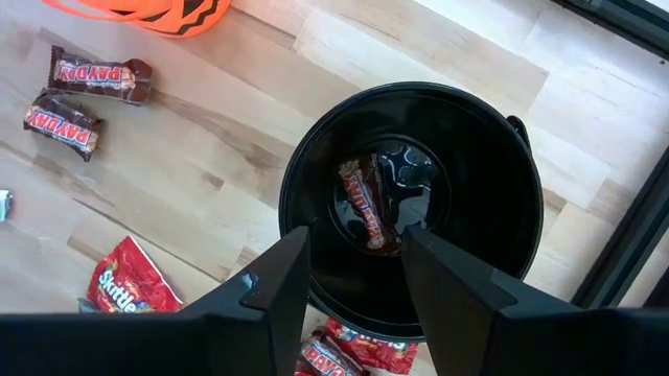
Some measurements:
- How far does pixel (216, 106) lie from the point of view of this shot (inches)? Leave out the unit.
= 12.2
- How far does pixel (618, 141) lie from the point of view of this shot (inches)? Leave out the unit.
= 11.3
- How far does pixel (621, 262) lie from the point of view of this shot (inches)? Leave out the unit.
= 11.0
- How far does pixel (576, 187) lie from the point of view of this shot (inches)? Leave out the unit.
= 11.5
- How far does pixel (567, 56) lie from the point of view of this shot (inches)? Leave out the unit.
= 11.3
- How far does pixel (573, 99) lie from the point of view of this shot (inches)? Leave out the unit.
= 11.3
